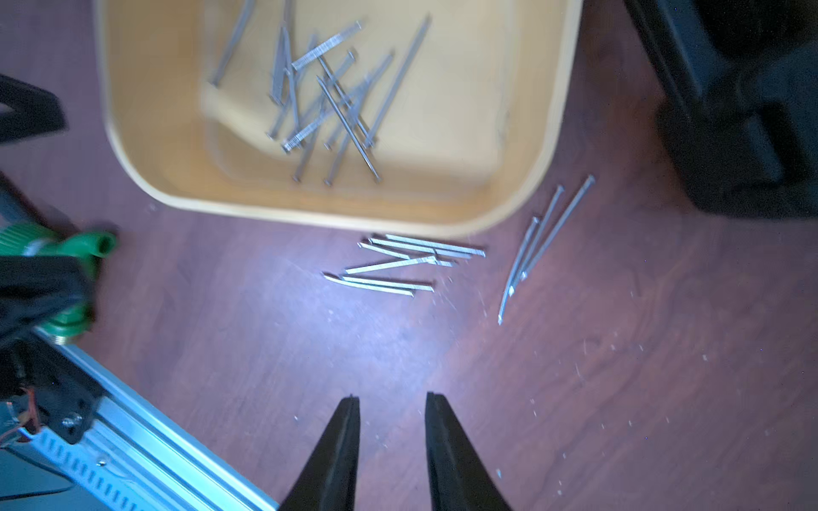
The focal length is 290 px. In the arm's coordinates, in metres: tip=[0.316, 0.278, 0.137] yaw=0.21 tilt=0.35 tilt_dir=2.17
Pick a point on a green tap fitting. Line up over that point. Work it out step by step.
Green tap fitting: pixel (72, 320)
Where the gripper would land: (420, 296)
Error right in the picture: about -0.312 m
Error up in the picture: about -0.034 m
Picture right, in the arm's axes = (cos(yaw), sin(yaw)) = (cos(0.21), sin(0.21)) = (0.978, 0.208)
Picture up, in the arm's axes = (-sin(yaw), cos(yaw)) = (-0.208, 0.978)
Move = error right * picture right + error up * picture up = -0.312 * (0.978, 0.208) + (-0.034) * (-0.208, 0.978) = (-0.298, -0.098) m
Target = tip + move = (0.316, 0.278) + (-0.298, -0.098) = (0.018, 0.180) m
Distance to move = sqrt((-0.298)^2 + (-0.098)^2) = 0.314 m
Lined up already (within 0.02 m)? 0.314 >= 0.02, so no
